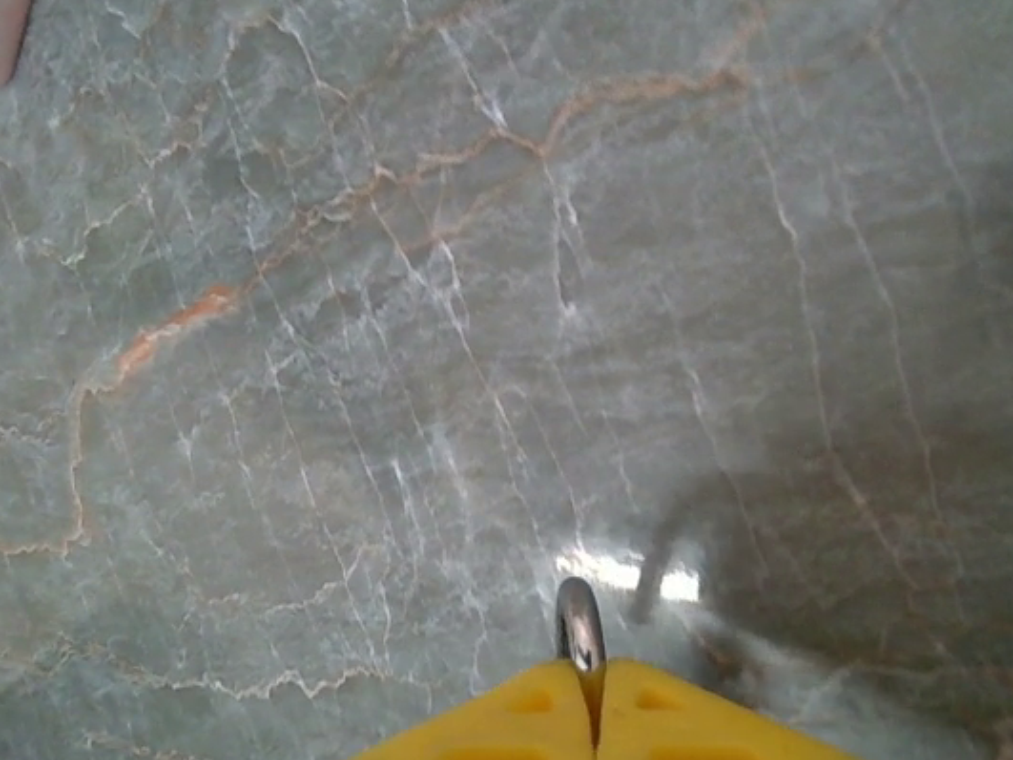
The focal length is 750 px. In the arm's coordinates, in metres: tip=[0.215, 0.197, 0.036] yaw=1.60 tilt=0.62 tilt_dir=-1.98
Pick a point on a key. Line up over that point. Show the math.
Key: at (580, 625)
Where the gripper would land: (680, 629)
Offset right in the picture ≈ -0.006 m
Offset up in the picture ≈ 0.006 m
Picture right, in the arm's axes = (cos(yaw), sin(yaw)) = (cos(1.60), sin(1.60)) = (-0.029, 1.000)
Picture up, in the arm's axes = (-sin(yaw), cos(yaw)) = (-1.000, -0.029)
Move = offset right · picture right + offset up · picture up = -0.006 · (-0.029, 1.000) + 0.006 · (-1.000, -0.029) = (-0.006, -0.006) m
Goal = tip + move = (0.215, 0.197) + (-0.006, -0.006) = (0.209, 0.191) m
Distance to move = √((-0.006)² + (-0.006)²) = 0.008 m
Lined up before moving (within 0.02 m)? 0.008 < 0.02, so yes
